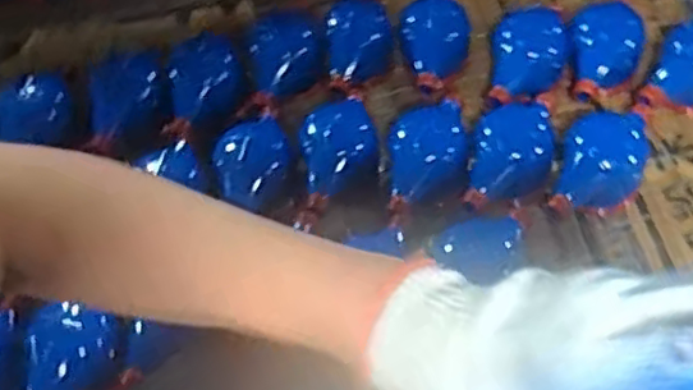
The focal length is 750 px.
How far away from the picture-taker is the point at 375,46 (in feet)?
2.91

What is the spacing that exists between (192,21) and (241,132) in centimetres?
29.0

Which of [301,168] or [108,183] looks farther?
[301,168]

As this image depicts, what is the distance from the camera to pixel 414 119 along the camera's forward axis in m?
0.78

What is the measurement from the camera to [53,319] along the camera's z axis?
0.72 m

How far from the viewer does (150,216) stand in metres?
0.34

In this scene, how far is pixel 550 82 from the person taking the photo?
0.83m

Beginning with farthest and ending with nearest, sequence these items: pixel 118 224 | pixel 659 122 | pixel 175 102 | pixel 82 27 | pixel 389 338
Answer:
pixel 82 27
pixel 175 102
pixel 659 122
pixel 118 224
pixel 389 338

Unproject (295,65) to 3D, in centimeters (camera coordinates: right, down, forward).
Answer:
(-5.4, -14.6, 88.6)

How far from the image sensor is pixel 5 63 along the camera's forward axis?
109.3 cm

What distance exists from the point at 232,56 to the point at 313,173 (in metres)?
0.17

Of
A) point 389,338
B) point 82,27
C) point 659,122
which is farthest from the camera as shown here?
point 82,27

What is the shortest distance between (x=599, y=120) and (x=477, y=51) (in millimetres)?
240

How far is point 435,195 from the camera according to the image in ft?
2.55

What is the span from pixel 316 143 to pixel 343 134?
0.03 metres

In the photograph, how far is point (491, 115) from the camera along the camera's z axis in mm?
773

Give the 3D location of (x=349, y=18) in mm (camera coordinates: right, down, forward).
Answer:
(7, -197, 870)

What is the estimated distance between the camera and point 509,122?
0.76 meters

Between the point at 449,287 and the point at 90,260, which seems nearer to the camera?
the point at 449,287

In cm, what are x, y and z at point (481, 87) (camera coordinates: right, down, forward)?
(16.0, -12.5, 88.4)

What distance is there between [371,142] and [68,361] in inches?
14.09

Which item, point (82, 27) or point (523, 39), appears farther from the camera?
point (82, 27)

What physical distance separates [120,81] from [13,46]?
0.28 metres
